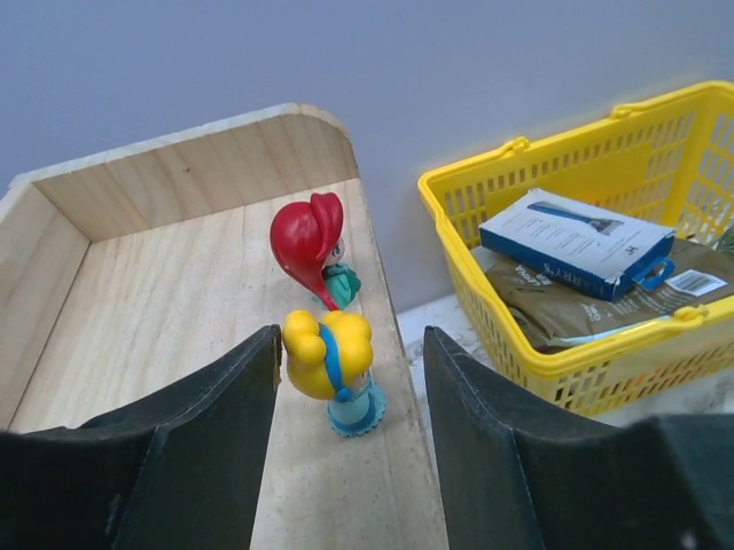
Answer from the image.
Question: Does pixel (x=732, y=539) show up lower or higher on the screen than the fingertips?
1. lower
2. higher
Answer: 1

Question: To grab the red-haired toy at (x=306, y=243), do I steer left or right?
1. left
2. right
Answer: 1

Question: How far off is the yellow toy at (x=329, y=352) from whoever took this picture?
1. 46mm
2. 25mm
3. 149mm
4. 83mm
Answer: 3

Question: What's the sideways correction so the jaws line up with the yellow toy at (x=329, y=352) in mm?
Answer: left by 7mm

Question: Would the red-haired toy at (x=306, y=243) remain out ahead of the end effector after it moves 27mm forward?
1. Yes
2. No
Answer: 1

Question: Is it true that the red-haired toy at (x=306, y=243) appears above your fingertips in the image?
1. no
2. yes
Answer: 2

